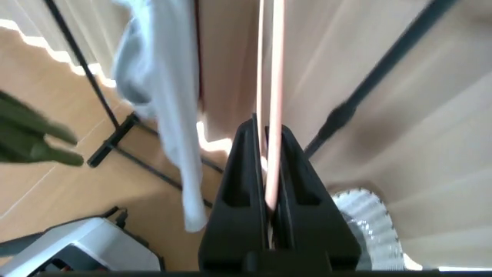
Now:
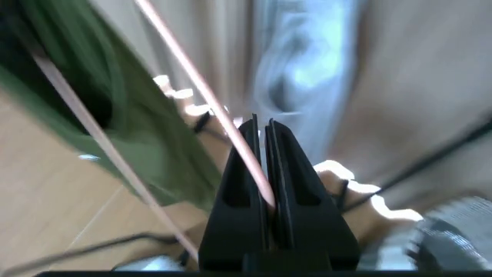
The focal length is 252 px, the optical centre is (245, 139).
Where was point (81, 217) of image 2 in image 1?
out of view
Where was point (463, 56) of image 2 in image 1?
[344, 60]
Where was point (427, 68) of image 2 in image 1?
[321, 69]
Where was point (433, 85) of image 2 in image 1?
[328, 85]
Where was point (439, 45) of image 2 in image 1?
[326, 49]
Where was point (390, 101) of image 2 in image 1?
[299, 99]
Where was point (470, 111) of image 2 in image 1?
[359, 109]
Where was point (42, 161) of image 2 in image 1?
out of view
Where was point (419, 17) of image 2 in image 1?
[306, 22]
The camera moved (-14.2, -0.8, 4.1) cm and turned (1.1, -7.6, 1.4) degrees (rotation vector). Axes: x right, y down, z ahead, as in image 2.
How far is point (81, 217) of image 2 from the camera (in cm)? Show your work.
Match in image 1: out of view, so can't triangulate
Estimated depth ~ 110.5 cm
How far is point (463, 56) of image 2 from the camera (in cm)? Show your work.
Match in image 1: (344, 60)
Lens distortion: small
With the camera's turn undone = (344, 60) rotated by (-1.1, 7.6, -1.4) degrees = (382, 57)
Parallax in x = 382 - 463 = -81 px
Pixels from centre = 382 - 245 = 137 px
Depth = (focal length * move right - pixels from centre * move ahead) / parallax = (252 * (-14.2) - 137 * 4.1) / (-81) = (-3578.4 - 561.7) / (-81) = -4140.1 / (-81) = 51.1 cm
